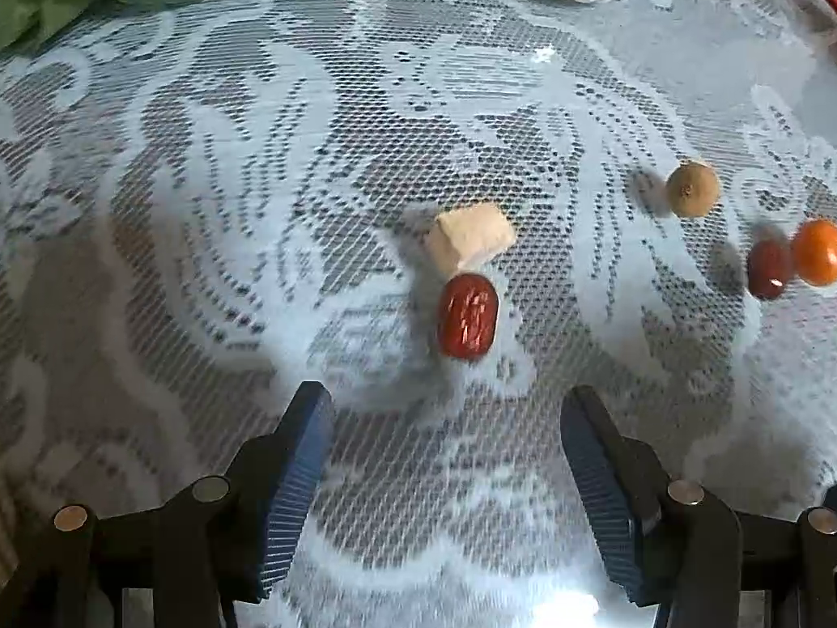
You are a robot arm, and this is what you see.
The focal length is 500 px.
In the real world, the longest dimension of the red date at (471,305) is about 2.7 cm.
In reality, the red date at (471,305) is 1.8 cm wide.
Weighing the red date at (471,305) against the tan fruit at (691,188) for camera distance, the nearer is the red date.
